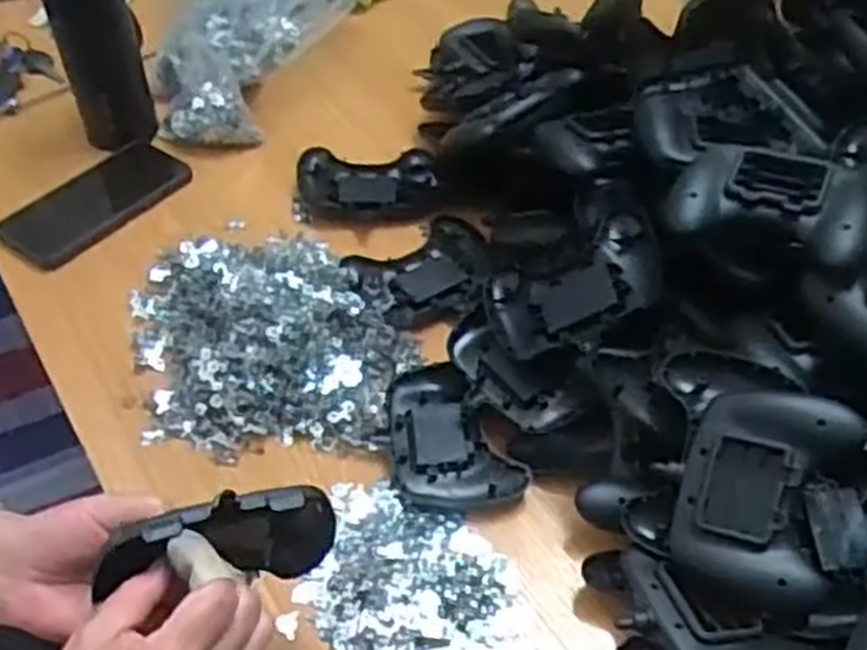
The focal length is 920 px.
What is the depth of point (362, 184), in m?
0.832
